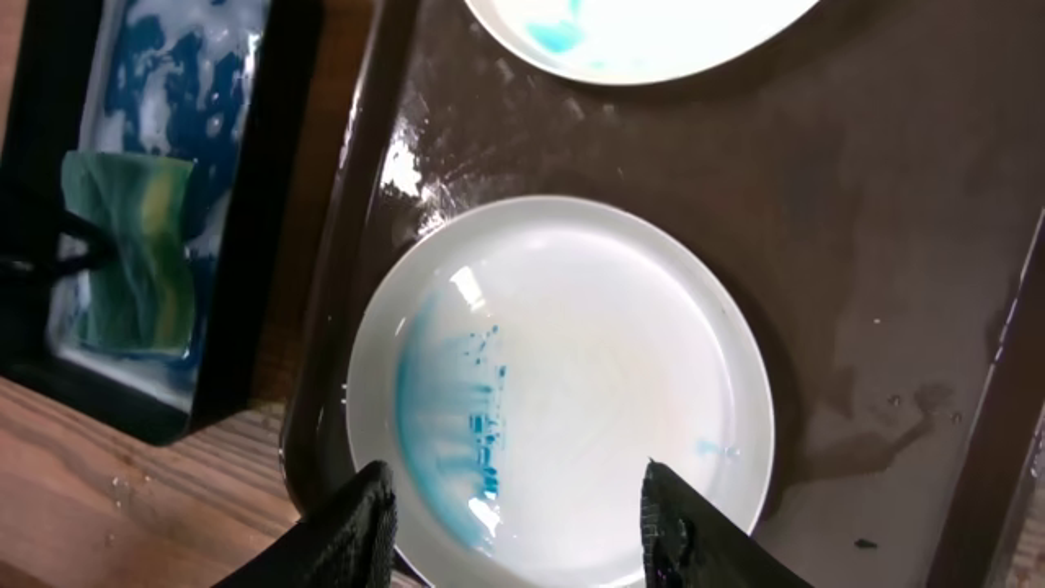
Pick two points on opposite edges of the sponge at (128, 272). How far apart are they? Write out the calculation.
Real size ≈ 11.2 cm
Edge pixels: (126, 154), (131, 354)
Size in the image = √((131 - 126)² + (354 - 154)²) = 200 px
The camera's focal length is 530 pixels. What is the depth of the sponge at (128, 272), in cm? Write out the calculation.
Distance from the camera = focal length × real size / size in the image = 530 × 11.2 / 200 = 29.7 cm
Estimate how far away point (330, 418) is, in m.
0.282
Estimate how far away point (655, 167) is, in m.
0.231
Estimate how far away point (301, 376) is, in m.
0.278
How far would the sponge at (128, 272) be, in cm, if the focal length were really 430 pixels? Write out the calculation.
Distance from the camera = focal length × real size / size in the image = 430 × 11.2 / 200 = 24.1 cm
